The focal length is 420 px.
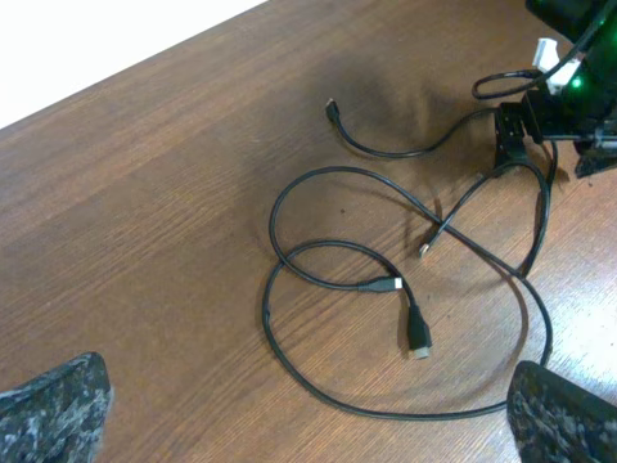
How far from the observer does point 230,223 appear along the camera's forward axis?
45.4 centimetres

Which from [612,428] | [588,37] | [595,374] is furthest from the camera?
[595,374]

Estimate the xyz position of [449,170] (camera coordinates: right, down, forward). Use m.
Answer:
(0.170, -0.074, 0.500)

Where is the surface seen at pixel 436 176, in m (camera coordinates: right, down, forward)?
(0.153, -0.065, 0.495)

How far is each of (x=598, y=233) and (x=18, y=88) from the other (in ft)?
2.248

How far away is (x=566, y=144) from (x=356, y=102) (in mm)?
277

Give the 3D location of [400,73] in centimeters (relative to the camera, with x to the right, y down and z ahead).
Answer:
(12.7, -21.7, 57.1)

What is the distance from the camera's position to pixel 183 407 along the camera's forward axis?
14.51 inches

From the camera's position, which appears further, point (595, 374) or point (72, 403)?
point (595, 374)

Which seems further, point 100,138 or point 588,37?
point 100,138

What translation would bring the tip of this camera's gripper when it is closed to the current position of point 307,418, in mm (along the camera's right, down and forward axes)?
(-2, 132, 274)

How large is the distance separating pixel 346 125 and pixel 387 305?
0.769 feet

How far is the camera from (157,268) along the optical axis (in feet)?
1.397

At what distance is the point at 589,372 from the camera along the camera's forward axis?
0.399m

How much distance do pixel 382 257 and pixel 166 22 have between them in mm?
412

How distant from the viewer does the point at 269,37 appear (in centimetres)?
58.9

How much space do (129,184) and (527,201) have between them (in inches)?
18.10

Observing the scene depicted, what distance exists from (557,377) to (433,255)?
1.232ft

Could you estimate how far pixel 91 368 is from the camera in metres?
0.088

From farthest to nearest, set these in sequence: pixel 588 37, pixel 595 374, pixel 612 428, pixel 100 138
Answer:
pixel 100 138, pixel 595 374, pixel 588 37, pixel 612 428

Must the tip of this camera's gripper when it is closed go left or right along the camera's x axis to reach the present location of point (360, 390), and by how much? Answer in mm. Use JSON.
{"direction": "right", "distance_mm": 47}

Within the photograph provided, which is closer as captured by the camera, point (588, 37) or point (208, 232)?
point (588, 37)

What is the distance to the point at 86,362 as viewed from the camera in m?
0.087

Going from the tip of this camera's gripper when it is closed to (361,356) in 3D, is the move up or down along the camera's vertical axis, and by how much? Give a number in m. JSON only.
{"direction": "down", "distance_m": 0.085}

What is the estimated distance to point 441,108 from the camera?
1.792 feet

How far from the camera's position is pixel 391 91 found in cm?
55.5

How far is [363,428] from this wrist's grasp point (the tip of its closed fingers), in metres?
0.310
